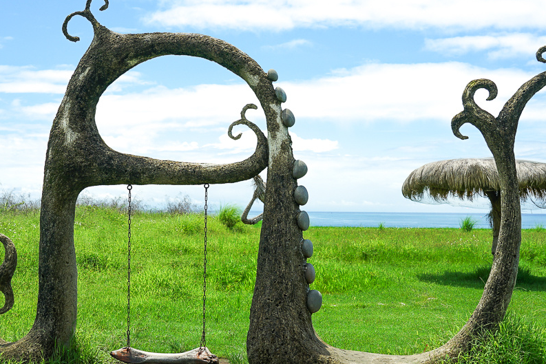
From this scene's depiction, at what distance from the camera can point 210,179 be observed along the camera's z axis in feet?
15.8

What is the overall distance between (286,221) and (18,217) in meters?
10.0

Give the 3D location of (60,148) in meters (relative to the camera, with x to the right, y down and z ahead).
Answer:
(-1.85, -0.29, 4.85)

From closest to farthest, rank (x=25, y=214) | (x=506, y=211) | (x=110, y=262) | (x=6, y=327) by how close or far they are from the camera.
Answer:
(x=506, y=211), (x=6, y=327), (x=110, y=262), (x=25, y=214)

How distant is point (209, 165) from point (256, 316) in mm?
1328

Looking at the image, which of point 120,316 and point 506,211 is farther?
point 120,316

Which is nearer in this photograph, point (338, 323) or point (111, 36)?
point (111, 36)

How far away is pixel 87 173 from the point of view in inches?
190

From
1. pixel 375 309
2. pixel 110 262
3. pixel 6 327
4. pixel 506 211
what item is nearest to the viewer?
pixel 506 211

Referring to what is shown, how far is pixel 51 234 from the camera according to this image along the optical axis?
482cm

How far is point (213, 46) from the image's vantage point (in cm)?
479

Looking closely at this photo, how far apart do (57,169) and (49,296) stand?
3.62 feet

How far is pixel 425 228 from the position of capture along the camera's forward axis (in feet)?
67.8

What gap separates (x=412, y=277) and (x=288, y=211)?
6843 millimetres

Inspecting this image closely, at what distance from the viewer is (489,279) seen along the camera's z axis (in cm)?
446

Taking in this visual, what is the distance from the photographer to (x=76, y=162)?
15.8 feet

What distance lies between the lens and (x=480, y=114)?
4.50 meters

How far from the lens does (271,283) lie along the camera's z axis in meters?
4.42

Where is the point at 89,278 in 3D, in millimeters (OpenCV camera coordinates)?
(-3024, 1590, 9220)

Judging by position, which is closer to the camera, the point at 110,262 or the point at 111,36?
the point at 111,36

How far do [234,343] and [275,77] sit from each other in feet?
10.6

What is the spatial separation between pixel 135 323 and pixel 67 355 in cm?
235

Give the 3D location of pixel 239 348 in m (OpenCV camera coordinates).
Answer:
(-0.36, 1.80, 6.11)
